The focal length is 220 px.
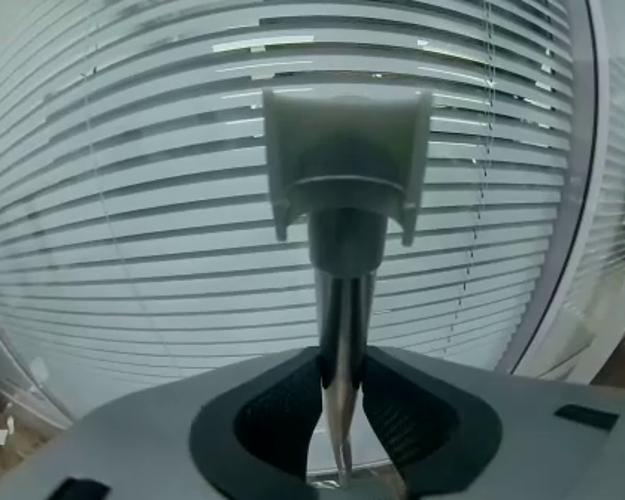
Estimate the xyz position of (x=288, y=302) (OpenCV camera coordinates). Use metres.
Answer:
(-0.026, 0.055, 0.238)

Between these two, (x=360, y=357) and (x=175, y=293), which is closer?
(x=360, y=357)

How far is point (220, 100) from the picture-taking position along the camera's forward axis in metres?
0.160

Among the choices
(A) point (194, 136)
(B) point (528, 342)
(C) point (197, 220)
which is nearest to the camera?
(A) point (194, 136)

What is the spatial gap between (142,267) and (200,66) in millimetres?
207

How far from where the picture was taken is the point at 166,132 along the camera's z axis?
0.555ft

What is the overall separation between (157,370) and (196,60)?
15.36 inches

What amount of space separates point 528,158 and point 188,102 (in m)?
0.343

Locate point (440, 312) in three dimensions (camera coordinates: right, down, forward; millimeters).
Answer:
(157, 81, 249)

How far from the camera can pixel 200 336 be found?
0.851 feet

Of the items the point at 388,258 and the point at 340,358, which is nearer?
the point at 340,358

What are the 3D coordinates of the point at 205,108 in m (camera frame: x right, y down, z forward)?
(-0.092, -0.115, 0.162)

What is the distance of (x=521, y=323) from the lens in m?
0.266

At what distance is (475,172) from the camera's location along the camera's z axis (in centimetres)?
18.0

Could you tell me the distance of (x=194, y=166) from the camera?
181 millimetres

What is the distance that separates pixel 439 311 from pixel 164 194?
32.4 centimetres

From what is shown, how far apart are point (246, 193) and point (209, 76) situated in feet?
0.342

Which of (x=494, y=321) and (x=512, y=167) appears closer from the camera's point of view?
(x=512, y=167)

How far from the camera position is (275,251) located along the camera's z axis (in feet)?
0.703

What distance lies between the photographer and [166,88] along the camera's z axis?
0.504 ft

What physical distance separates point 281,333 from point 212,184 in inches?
6.88

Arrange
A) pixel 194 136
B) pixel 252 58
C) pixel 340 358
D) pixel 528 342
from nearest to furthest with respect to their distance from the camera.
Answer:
pixel 340 358, pixel 252 58, pixel 194 136, pixel 528 342

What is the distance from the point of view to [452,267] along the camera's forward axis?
223mm
